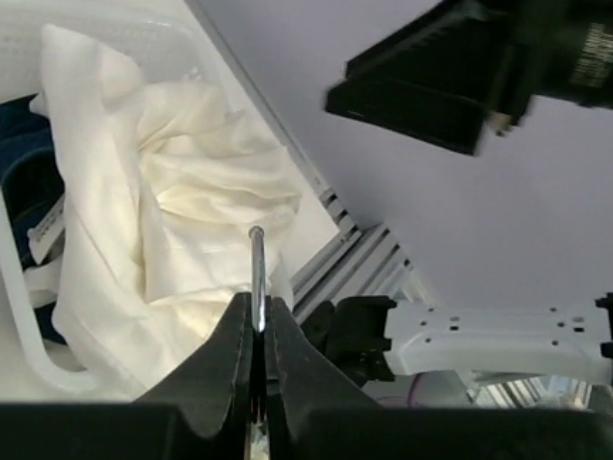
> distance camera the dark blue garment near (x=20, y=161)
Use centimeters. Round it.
I'd estimate 37 centimeters.
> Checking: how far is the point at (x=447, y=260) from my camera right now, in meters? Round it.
0.87 meters from the camera.
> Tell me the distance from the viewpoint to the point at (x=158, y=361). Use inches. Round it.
I'd say 15 inches.
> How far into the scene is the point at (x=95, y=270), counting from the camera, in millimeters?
Maybe 361 millimeters.
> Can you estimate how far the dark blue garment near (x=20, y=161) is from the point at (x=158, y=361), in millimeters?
Somewhere around 170 millimeters.
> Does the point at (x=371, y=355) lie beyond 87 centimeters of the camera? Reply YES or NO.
NO
